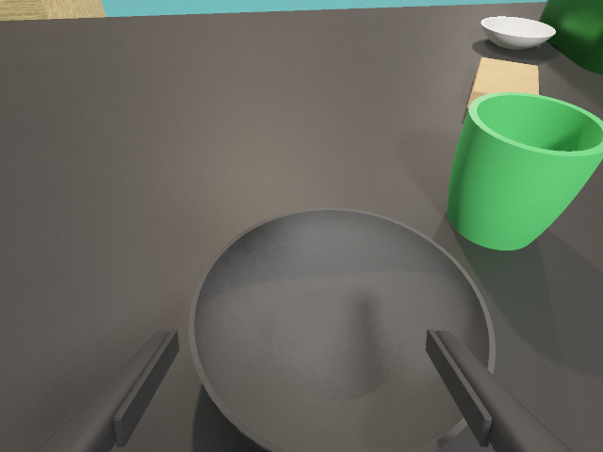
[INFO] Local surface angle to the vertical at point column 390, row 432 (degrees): 55°
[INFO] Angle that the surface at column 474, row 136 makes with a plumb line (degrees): 0°
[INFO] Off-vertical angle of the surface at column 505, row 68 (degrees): 90°
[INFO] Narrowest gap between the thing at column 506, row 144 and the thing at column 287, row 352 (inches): 1.7 in
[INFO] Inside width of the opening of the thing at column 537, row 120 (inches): 2.4 in
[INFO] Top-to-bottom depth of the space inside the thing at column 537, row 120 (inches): 2.7 in
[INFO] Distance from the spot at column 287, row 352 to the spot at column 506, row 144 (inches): 5.6 in
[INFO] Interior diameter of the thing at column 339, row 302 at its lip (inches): 4.7 in
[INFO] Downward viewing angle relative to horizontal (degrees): 43°
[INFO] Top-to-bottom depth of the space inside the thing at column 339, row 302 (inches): 1.1 in
